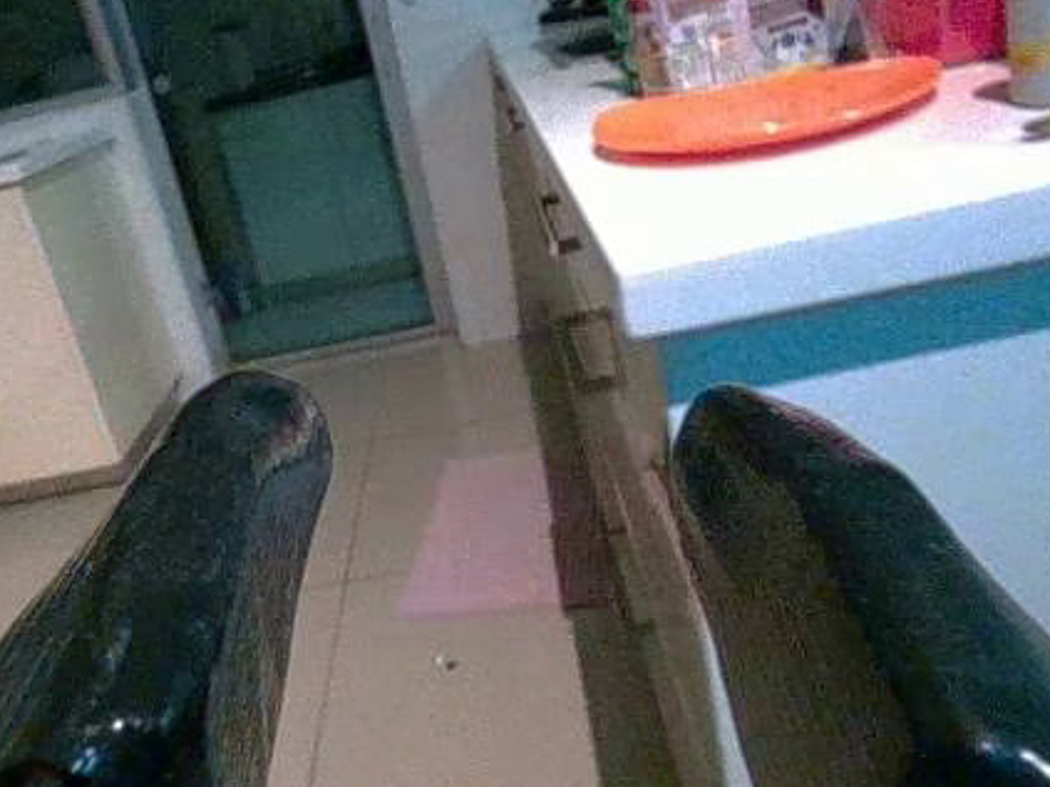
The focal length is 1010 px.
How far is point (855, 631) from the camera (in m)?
0.066
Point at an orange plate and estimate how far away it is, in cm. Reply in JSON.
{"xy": [621, 130], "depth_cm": 70.6}
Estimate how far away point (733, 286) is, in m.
0.457
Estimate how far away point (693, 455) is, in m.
0.101
